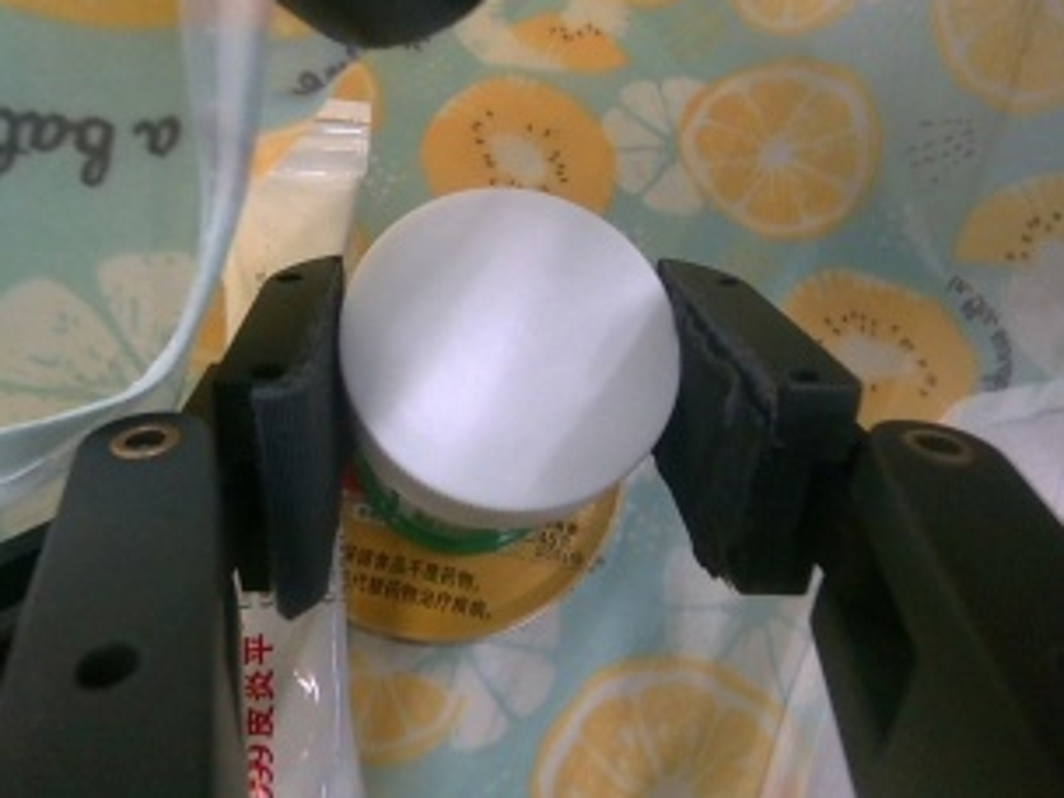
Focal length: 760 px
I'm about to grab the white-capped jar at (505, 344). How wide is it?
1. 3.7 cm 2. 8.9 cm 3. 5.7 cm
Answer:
1.
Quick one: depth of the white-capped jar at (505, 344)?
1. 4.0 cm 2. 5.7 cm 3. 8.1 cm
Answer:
3.
